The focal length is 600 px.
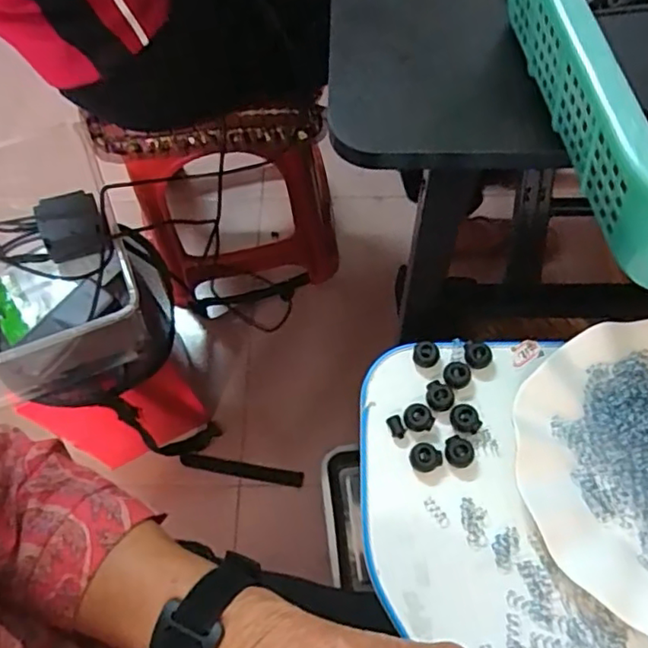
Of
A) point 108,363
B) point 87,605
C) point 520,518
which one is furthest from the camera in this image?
point 108,363

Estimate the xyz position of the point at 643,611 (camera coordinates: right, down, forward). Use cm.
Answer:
(17.2, 15.4, 32.2)

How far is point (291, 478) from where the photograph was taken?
1.024 m

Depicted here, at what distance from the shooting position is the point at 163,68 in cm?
67.3

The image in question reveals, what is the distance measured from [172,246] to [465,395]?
2.562ft

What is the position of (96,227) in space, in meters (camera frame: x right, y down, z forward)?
(-0.297, -0.126, 0.784)

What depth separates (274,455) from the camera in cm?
104.7

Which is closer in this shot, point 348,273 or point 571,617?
point 571,617

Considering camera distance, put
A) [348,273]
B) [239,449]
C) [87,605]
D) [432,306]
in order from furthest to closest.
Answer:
[348,273] → [239,449] → [432,306] → [87,605]

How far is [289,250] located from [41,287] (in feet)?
1.381

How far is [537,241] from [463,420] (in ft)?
0.775

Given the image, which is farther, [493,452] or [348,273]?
[348,273]

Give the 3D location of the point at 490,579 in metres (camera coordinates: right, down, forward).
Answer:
(0.096, 0.147, 0.345)

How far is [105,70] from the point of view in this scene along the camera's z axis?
0.669 metres

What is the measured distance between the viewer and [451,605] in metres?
0.341

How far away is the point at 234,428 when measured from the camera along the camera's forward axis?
1077 mm

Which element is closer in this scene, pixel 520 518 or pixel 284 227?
pixel 520 518

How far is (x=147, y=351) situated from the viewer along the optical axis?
29.80 inches

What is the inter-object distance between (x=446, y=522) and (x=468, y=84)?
0.927 feet

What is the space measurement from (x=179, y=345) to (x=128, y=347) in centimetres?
40.2

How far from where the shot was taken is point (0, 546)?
1.027 feet

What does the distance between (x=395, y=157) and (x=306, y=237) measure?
69.6 cm

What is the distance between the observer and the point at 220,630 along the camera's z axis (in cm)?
28.4
